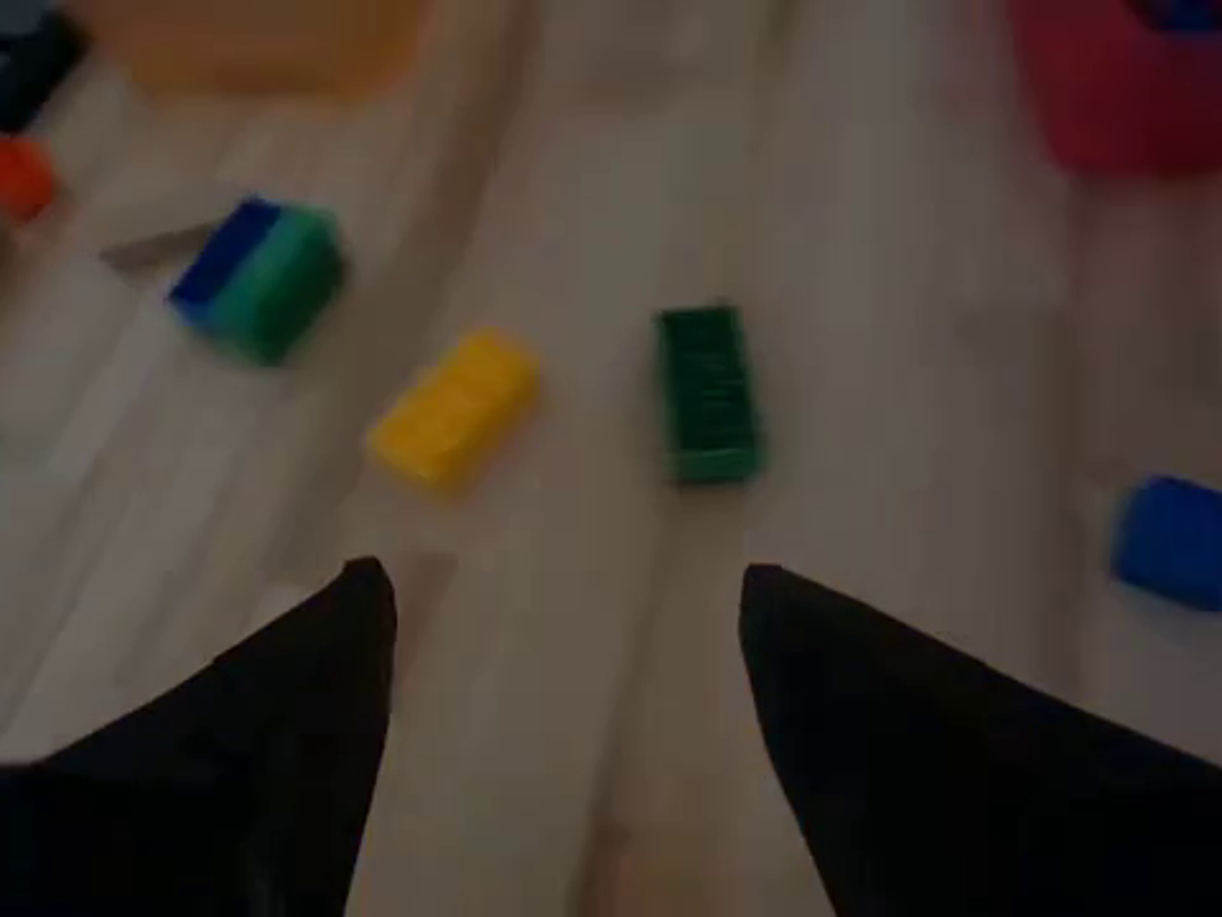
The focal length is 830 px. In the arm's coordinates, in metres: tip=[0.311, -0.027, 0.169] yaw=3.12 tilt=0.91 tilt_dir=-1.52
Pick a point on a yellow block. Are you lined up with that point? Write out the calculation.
Yellow block: pixel (444, 424)
Going straight down, the gripper lands at: (594, 818)
Gap right in the picture ≈ -0.048 m
Gap up in the picture ≈ 0.133 m
Picture right, in the arm's axes = (cos(yaw), sin(yaw)) = (cos(3.12), sin(3.12)) = (-1.000, 0.022)
Picture up, in the arm's axes = (-sin(yaw), cos(yaw)) = (-0.022, -1.000)
Move = gap right × picture right + gap up × picture up = -0.048 × (-1.000, 0.022) + 0.133 × (-0.022, -1.000) = (0.045, -0.134) m
Target = tip + move = (0.311, -0.027) + (0.045, -0.134) = (0.356, -0.161) m
Distance to move = √(0.045² + (-0.134)²) = 0.141 m
Lined up (within 0.02 m)? 0.141 ≥ 0.02, so no
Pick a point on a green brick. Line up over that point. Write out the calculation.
Green brick: pixel (711, 411)
Going straight down, the gripper lands at: (594, 818)
Gap right in the picture ≈ 0.049 m
Gap up in the picture ≈ 0.130 m
Picture right, in the arm's axes = (cos(yaw), sin(yaw)) = (cos(3.12), sin(3.12)) = (-1.000, 0.022)
Picture up, in the arm's axes = (-sin(yaw), cos(yaw)) = (-0.022, -1.000)
Move = gap right × picture right + gap up × picture up = 0.049 × (-1.000, 0.022) + 0.130 × (-0.022, -1.000) = (-0.052, -0.129) m
Target = tip + move = (0.311, -0.027) + (-0.052, -0.129) = (0.259, -0.156) m
Distance to move = √((-0.052)² + (-0.129)²) = 0.139 m
Lined up already (within 0.02 m)? 0.139 ≥ 0.02, so no
